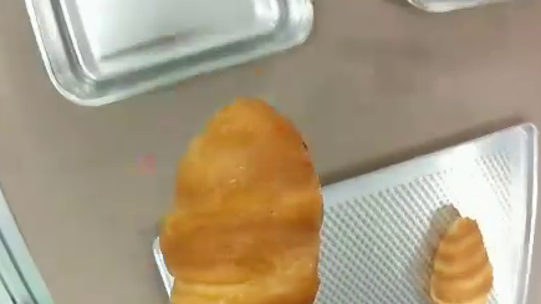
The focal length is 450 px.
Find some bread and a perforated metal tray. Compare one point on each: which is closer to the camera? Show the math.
Bread: pixel (241, 228), depth ≈ 10.0 cm
Perforated metal tray: pixel (388, 216), depth ≈ 41.6 cm
Compare the depths: 10.0 < 41.6
Closer: bread
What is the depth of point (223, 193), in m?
0.100
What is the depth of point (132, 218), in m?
0.380
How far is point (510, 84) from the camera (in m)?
0.398
